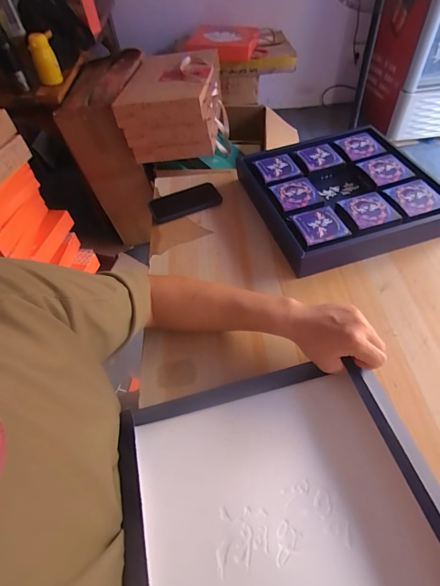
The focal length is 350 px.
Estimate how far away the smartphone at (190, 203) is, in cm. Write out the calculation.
Edges: (151, 215), (219, 193)
Physical span across the view ≈ 16.1 cm
Span in pixels = √((219 − 151)² + (215 − 193)²) = 71 px
Distance = focal length × physical span ÷ span in pixels = 350 × 16.1 ÷ 71 = 79.4 cm
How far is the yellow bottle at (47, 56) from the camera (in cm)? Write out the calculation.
Edges: (36, 32), (53, 86)
Physical span across the view ≈ 19.2 cm
Span in pixels = √((53 − 36)² + (86 − 32)²) = 57 px
Distance = focal length × physical span ÷ span in pixels = 350 × 19.2 ÷ 57 = 117.9 cm
